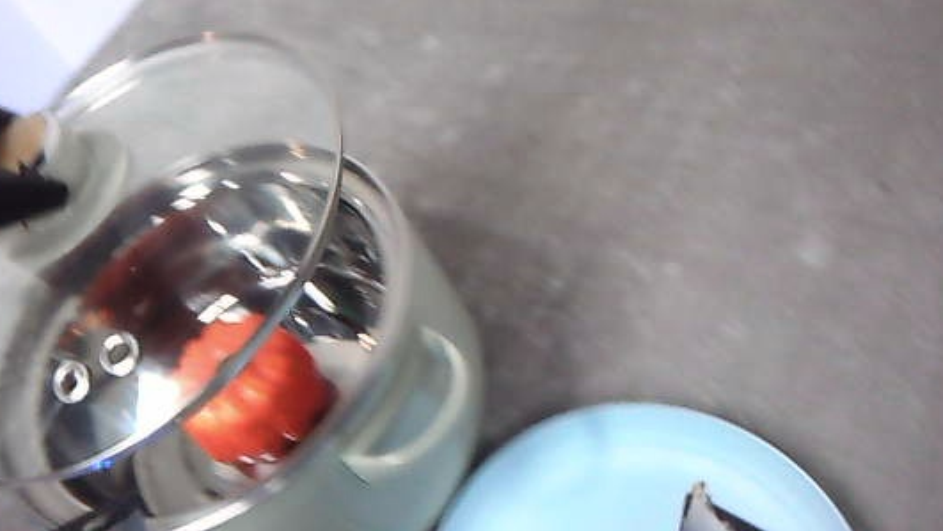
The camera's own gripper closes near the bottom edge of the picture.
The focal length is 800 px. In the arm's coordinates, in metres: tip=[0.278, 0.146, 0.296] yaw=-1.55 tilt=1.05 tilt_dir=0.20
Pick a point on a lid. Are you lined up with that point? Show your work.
Lid: pixel (41, 327)
Spot straight below the gripper: below the image
Offset right in the image: about -0.258 m
Offset up in the image: about 0.218 m
Image right, in the arm's axes = (cos(yaw), sin(yaw)) = (cos(-1.55), sin(-1.55)) = (0.021, -1.000)
Image up, in the arm's axes = (-sin(yaw), cos(yaw)) = (1.000, 0.021)
Move = offset right * image right + offset up * image up = -0.258 * (0.021, -1.000) + 0.218 * (1.000, 0.021) = (0.213, 0.263) m
Target = tip + move = (0.278, 0.146) + (0.213, 0.263) = (0.491, 0.409) m
Length of the move = sqrt(0.213^2 + 0.263^2) = 0.338 m
Lined up (within 0.02 m)? 0.338 >= 0.02, so no
